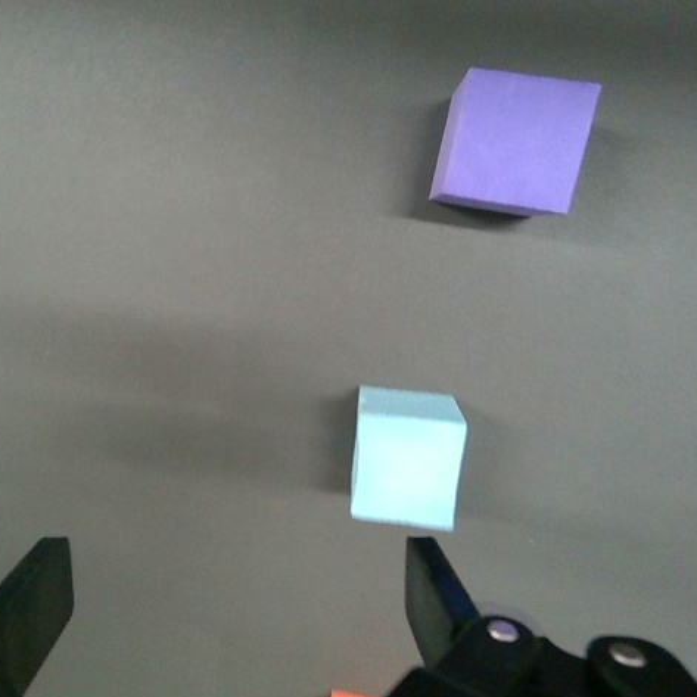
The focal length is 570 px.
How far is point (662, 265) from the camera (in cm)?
33.0
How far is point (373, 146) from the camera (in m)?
0.34
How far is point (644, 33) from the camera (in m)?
0.31
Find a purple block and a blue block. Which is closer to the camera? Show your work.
Purple block: at (516, 140), depth: about 27.9 cm
Blue block: at (410, 457), depth: about 31.7 cm
Comparison: 27.9 < 31.7
Closer to the camera: purple block
